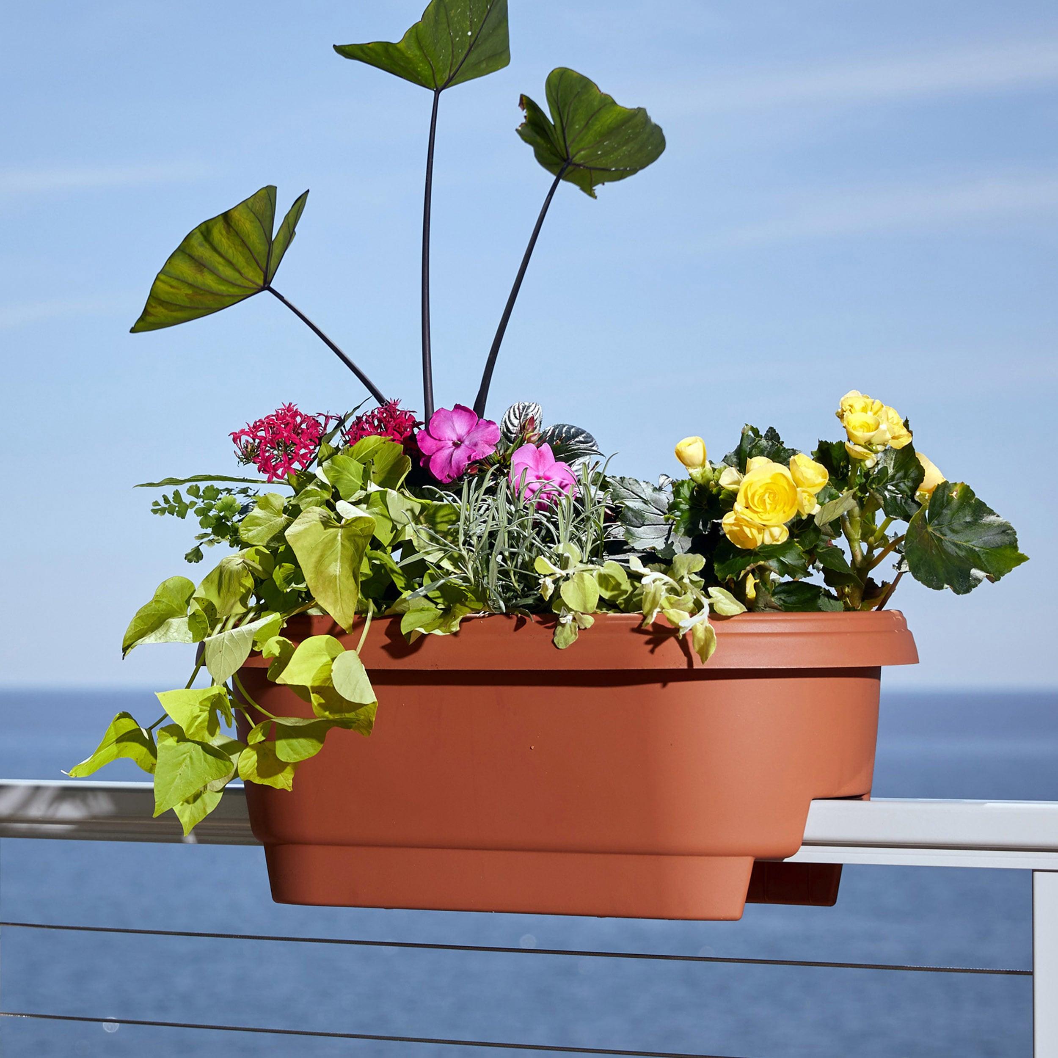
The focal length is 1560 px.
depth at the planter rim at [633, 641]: 1.23 m
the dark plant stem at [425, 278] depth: 1.68 m
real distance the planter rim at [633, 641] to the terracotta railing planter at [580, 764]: 0.11 m
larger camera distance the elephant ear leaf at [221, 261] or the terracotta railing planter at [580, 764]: The elephant ear leaf
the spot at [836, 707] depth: 1.29 m
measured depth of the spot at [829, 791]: 1.31 m
